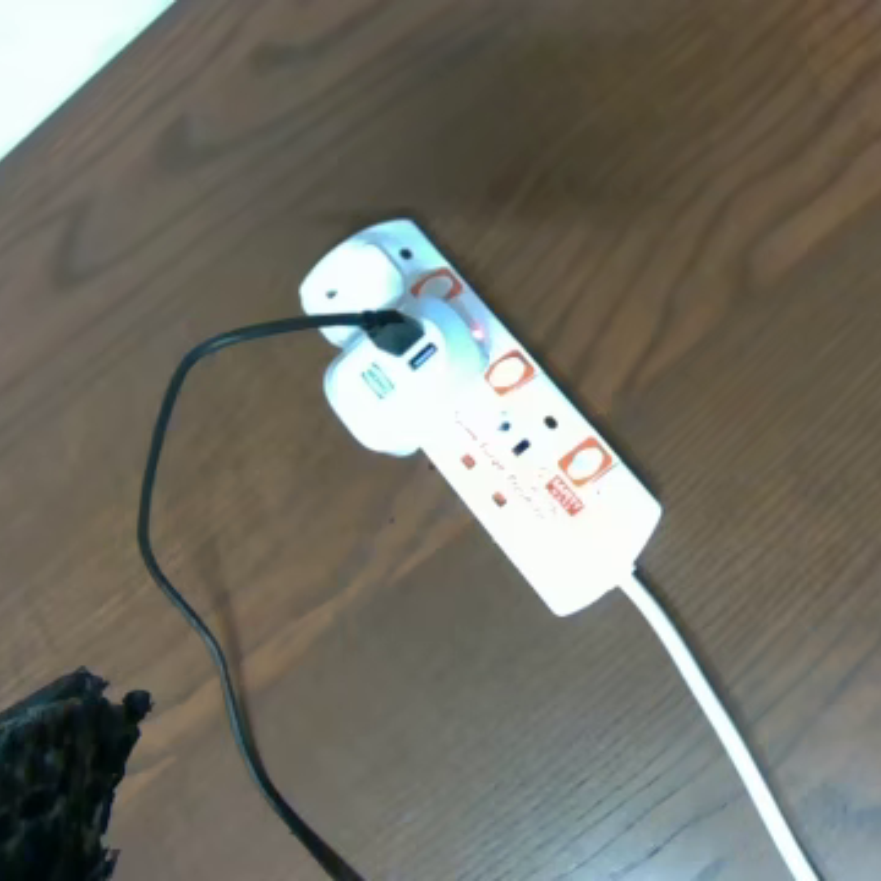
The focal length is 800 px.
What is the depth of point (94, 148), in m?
0.463
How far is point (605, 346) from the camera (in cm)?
38.2
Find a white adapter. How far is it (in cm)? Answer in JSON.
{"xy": [458, 400], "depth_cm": 35.5}
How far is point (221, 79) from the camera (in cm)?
45.2
